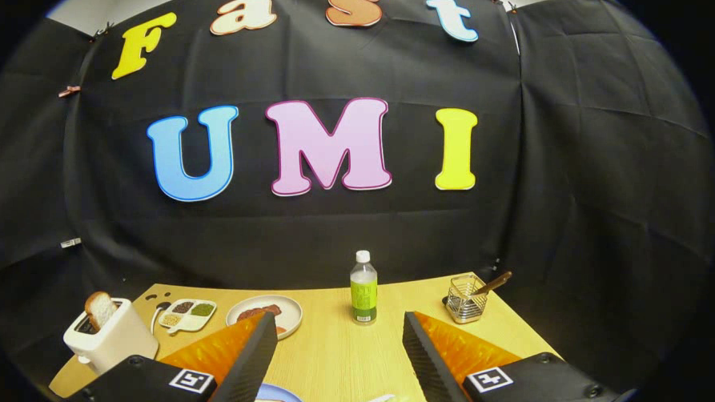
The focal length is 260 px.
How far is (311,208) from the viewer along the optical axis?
789 millimetres

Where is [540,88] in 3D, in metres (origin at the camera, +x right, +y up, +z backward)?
(0.720, 0.514, -0.746)

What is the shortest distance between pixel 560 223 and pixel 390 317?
2.364 feet

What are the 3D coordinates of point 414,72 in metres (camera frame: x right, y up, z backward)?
(0.194, 0.495, -0.770)

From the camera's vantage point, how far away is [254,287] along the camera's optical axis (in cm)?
80.6

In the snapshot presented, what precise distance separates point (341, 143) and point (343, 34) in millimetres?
456

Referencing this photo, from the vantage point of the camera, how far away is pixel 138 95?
63.8 cm

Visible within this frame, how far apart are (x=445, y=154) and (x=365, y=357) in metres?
0.718

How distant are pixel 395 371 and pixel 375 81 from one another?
889 mm

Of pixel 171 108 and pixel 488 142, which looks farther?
pixel 488 142

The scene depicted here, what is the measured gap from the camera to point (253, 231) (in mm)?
775

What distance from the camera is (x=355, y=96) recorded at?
0.754 meters

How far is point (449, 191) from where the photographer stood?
2.788 ft

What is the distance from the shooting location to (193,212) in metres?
0.739

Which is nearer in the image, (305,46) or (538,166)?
(305,46)

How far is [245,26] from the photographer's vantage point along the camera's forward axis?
2.176 feet

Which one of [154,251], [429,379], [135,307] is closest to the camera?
[429,379]
